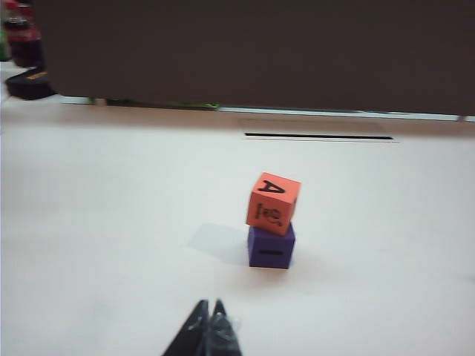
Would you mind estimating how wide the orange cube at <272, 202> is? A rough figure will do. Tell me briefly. The orange cube at <272, 202> has a width of 5 cm.
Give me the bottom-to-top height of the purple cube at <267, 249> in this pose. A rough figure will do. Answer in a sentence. In this pose, the height of the purple cube at <267, 249> is 5 cm.
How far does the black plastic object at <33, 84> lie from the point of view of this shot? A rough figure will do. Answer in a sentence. From where the picture was taken, the black plastic object at <33, 84> is about 75 cm away.
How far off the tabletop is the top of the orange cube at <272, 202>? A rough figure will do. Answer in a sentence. Measured up from the tabletop, the highest point of the orange cube at <272, 202> is at 10 cm.
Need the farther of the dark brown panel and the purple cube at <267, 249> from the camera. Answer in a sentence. Comparing the purple cube at <267, 249> and the dark brown panel, the more distant object is the dark brown panel.
